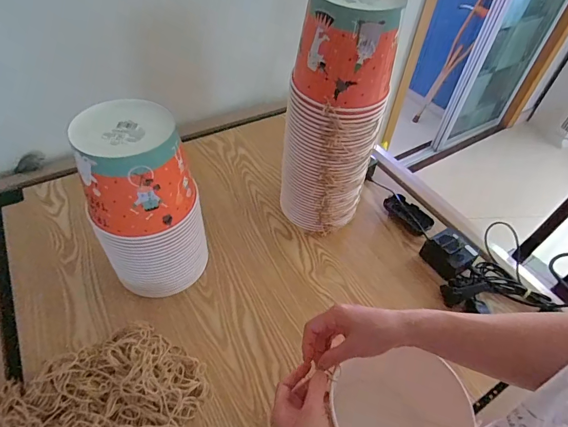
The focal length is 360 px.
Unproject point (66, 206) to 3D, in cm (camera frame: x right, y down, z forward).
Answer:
(-45.6, -1.4, 75.6)

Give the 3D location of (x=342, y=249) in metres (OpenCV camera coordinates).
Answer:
(0.117, 0.073, 0.724)

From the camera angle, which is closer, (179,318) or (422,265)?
(179,318)

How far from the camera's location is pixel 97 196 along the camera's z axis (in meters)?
0.471

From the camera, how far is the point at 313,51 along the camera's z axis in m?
0.507

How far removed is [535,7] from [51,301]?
2.468m

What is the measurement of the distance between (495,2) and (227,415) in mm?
2234

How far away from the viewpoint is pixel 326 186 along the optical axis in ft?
2.125

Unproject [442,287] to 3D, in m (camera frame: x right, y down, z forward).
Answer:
(0.293, 0.136, 0.668)

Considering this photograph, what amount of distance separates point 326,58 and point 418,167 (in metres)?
1.950

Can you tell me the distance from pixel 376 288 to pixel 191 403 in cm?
36.7

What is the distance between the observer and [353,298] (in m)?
0.659

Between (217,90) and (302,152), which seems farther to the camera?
(217,90)

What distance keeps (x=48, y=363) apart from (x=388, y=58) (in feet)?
2.124

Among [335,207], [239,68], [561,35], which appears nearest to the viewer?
[335,207]

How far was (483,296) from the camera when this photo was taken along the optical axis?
67.5cm

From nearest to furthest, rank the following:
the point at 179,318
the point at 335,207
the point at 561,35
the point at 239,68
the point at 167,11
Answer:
the point at 179,318 → the point at 335,207 → the point at 167,11 → the point at 239,68 → the point at 561,35

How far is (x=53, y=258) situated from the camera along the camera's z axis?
2.200 ft

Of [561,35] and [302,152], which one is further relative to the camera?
[561,35]

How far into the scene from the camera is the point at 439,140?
2.229m

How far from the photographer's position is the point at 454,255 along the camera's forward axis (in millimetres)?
681

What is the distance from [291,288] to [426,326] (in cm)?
30.5

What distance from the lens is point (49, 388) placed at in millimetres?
490
